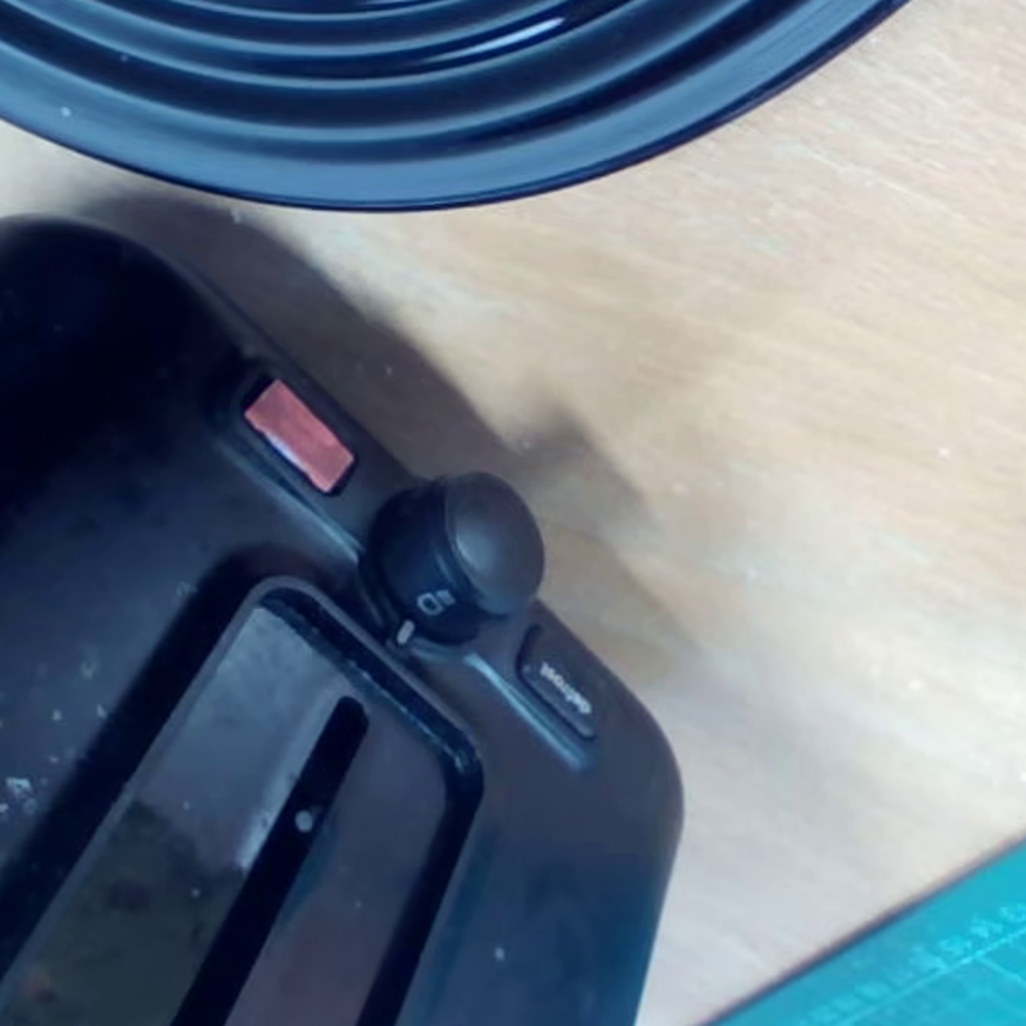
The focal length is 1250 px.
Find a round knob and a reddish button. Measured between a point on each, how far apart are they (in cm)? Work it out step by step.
Round knob: at (457, 545), depth ≈ 28.0 cm
Reddish button: at (306, 443), depth ≈ 28.6 cm
Difference in the image plane ≈ 4.2 cm
Depth difference = 28.6 - 28.0 = 0.6 cm
Distance = √(difference in the image plane² + depth difference²) = √(4.2² + 0.6²) = 4.2 cm
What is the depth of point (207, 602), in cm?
25.5
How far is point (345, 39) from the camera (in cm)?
25.8
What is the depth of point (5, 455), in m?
0.240
